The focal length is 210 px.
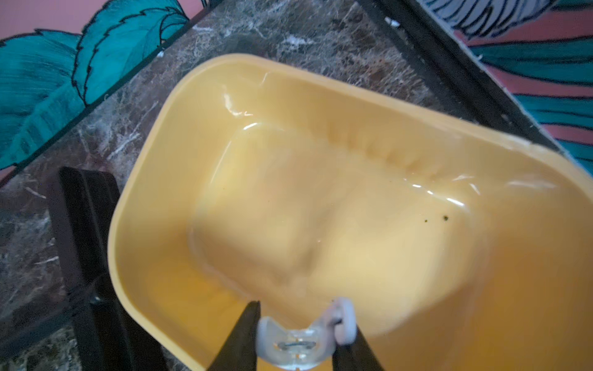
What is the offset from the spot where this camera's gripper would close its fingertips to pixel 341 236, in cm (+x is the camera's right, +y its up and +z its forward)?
(3.7, 1.7, 6.7)

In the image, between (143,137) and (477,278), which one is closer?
(477,278)

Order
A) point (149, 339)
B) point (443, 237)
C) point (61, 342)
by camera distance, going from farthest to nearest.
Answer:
point (61, 342) → point (149, 339) → point (443, 237)

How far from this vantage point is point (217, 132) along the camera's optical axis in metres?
0.174

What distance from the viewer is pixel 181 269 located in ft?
0.542

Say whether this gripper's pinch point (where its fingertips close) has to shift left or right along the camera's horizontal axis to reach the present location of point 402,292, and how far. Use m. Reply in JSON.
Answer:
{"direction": "right", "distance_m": 0.077}

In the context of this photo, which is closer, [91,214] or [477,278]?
[477,278]

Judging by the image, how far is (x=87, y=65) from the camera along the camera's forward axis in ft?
0.811

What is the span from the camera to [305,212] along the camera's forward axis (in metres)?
0.171

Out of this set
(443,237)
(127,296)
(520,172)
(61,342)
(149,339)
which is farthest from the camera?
(61,342)

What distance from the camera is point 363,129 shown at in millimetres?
134

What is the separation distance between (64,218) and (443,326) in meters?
0.309

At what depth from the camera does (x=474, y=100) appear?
17.0 cm

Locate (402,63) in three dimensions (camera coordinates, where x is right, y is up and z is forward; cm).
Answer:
(9.3, 10.1, 17.7)

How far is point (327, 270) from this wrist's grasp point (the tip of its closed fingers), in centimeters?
7.2

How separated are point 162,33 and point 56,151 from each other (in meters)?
0.185

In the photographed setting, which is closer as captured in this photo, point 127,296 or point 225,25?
point 127,296

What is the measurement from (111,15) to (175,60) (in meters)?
0.081

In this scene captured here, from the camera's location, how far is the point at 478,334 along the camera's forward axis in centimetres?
13.0

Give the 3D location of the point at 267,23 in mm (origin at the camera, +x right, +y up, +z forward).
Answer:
(-27, 158, 211)

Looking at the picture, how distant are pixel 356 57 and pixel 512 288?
191mm

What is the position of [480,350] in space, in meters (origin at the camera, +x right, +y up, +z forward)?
(0.113, -0.090, 0.125)

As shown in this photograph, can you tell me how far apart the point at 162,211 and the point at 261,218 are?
0.247ft

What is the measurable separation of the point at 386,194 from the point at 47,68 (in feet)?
1.249

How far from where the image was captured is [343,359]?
67mm

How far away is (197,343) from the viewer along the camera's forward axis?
0.121 m

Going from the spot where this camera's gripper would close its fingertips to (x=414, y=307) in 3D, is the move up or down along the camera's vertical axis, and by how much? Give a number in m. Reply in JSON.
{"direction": "down", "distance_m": 0.025}
